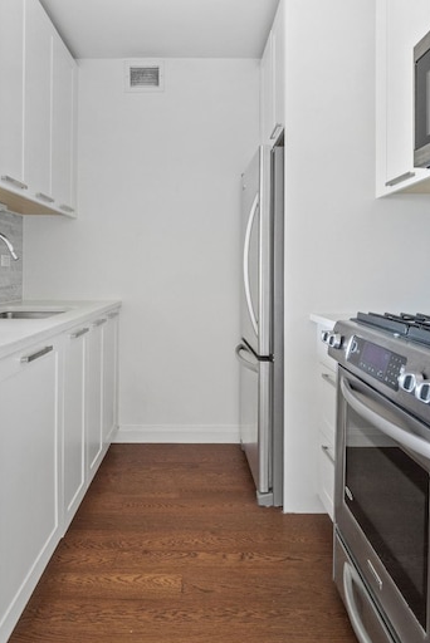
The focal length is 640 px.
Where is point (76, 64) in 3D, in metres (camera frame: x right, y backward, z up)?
(-0.86, -3.86, 1.60)

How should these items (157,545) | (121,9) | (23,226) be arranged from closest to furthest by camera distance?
(157,545) → (121,9) → (23,226)

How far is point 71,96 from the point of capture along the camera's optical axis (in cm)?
376

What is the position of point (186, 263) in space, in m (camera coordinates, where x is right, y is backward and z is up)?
(-0.18, -4.04, 0.38)

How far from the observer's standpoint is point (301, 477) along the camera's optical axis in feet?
9.59

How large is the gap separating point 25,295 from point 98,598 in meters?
2.29

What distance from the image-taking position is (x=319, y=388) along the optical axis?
2784 millimetres

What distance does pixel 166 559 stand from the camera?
2419mm

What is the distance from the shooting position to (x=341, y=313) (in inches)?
110

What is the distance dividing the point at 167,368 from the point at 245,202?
127cm

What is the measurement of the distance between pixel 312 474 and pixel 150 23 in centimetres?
246

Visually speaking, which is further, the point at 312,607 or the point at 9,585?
the point at 312,607

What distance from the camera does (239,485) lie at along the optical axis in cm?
327

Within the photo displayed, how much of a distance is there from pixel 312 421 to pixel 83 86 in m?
2.53

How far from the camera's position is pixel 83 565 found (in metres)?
2.35

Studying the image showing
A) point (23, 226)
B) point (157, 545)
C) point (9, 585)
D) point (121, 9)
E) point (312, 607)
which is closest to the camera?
point (9, 585)

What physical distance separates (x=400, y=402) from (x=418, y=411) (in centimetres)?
11

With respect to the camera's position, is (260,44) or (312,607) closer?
(312,607)

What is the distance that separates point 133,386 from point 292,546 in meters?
1.78

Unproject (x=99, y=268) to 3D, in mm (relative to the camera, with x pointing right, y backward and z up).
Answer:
(-727, -4015, 342)

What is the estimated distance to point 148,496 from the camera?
10.2ft

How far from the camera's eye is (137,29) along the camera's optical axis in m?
3.45

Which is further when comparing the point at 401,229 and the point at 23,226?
the point at 23,226
